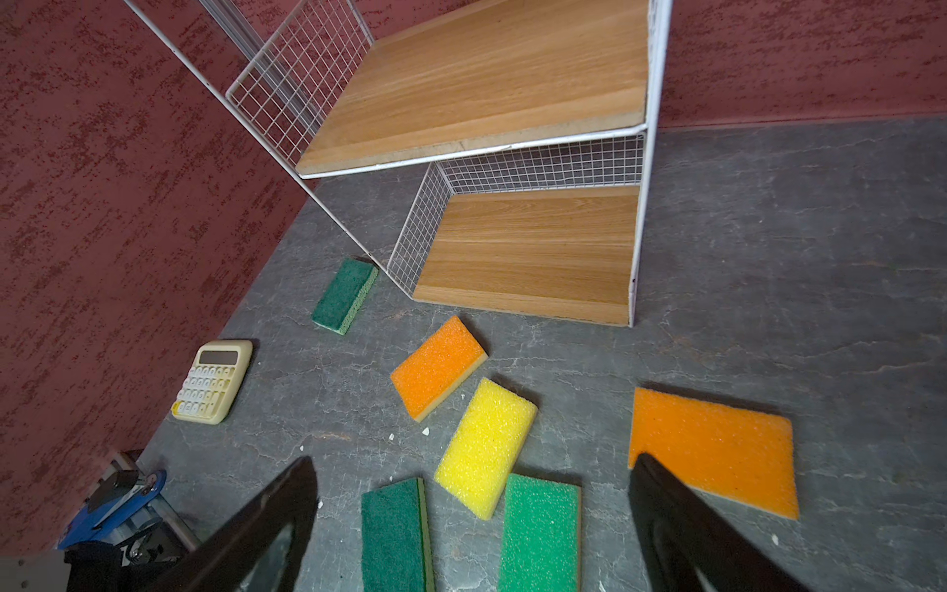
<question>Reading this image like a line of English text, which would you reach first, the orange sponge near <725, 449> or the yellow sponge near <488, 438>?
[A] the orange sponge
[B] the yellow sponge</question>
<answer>B</answer>
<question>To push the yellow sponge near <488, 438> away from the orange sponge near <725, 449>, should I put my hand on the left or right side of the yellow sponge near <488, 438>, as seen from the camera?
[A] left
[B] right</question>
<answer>B</answer>
